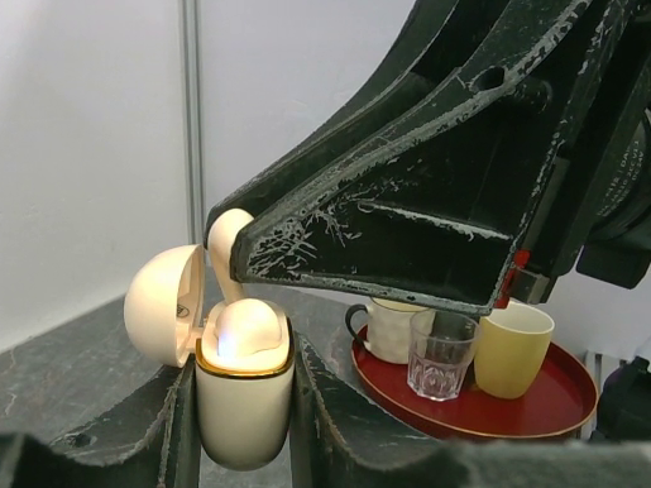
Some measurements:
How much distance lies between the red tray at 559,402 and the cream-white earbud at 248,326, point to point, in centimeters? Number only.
64.4
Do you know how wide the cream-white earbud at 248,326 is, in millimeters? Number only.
14
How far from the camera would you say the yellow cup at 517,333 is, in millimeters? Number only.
565
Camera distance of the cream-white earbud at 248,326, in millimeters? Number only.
110
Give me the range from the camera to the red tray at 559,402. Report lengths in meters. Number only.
0.611
